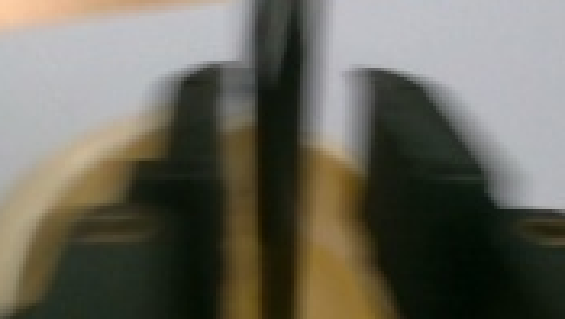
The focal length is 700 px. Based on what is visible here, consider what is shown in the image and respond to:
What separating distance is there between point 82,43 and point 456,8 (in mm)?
198

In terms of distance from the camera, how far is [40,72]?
0.854 ft

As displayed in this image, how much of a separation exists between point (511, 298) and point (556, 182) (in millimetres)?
253

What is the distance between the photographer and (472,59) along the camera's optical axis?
0.348 metres

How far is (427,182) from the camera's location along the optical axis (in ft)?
0.279

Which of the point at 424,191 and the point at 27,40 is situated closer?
the point at 424,191

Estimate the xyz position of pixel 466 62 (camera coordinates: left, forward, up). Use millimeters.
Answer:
(-89, 345, 47)

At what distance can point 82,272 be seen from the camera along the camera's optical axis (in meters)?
0.072

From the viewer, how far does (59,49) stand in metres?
0.270

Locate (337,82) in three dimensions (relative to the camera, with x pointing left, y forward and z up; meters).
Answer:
(-0.023, 0.308, 0.033)

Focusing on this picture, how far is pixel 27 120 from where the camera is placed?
0.245 meters

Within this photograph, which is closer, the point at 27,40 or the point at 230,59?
the point at 27,40

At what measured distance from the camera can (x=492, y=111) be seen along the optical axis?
1.076ft

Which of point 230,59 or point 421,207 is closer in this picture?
point 421,207

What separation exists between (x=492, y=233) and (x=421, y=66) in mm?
260

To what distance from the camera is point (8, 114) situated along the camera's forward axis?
9.60 inches
